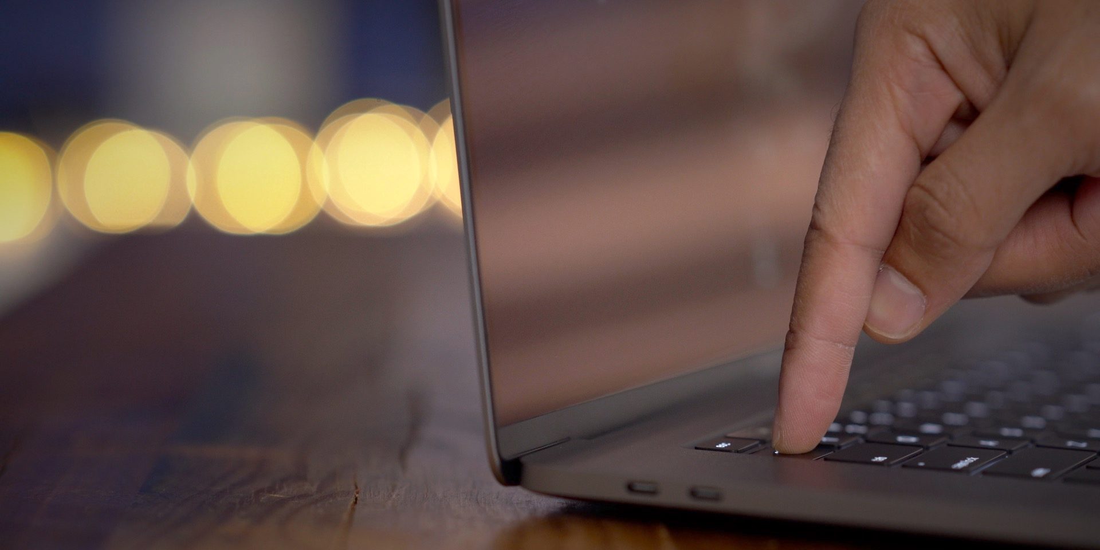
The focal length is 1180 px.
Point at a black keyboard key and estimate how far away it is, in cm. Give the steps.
Position in the image: (955, 459)
Opposite edges: (906, 463), (1004, 455)
Span in the image = √((1004 − 906)² + (463 − 455)²) = 98 px
Actual span ≈ 2.0 cm
Distance from the camera = focal length × actual span / span in the image = 1180 × 2.0 / 98 = 24.1 cm
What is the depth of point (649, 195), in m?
0.319
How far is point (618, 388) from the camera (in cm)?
29.3
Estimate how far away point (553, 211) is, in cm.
28.4
